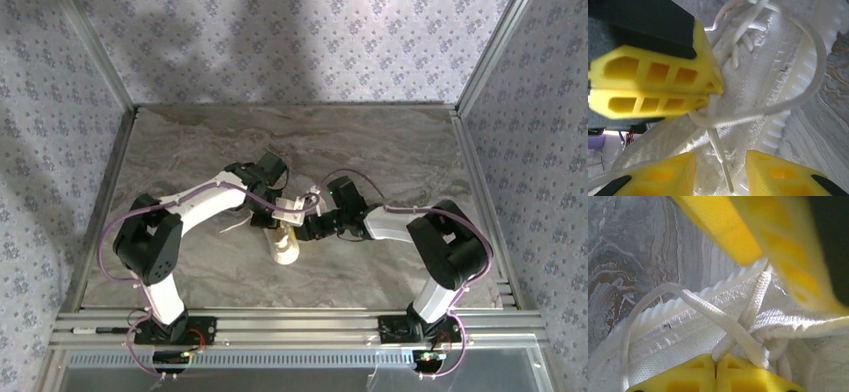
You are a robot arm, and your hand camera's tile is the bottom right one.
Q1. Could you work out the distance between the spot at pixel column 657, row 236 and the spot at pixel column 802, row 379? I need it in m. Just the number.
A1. 0.115

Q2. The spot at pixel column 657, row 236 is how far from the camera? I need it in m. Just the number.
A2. 0.145

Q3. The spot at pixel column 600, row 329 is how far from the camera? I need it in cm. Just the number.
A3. 16.2

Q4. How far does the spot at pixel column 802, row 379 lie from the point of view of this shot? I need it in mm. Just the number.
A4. 103

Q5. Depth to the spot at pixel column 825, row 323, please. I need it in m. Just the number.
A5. 0.077

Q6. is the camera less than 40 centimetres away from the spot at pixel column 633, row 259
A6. Yes.

